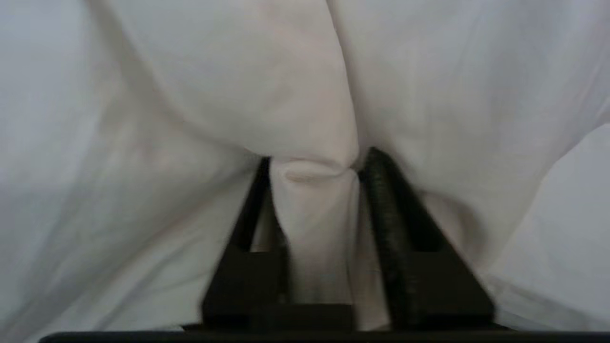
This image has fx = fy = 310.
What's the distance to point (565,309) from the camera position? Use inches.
Around 10.3 in.

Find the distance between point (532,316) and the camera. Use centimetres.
Around 28.3 cm.

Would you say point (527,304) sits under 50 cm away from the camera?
Yes.

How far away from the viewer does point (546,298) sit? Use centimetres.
Around 26.0 cm.

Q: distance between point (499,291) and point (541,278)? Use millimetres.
Around 33 mm.

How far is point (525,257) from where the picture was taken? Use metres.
Around 0.251 m.

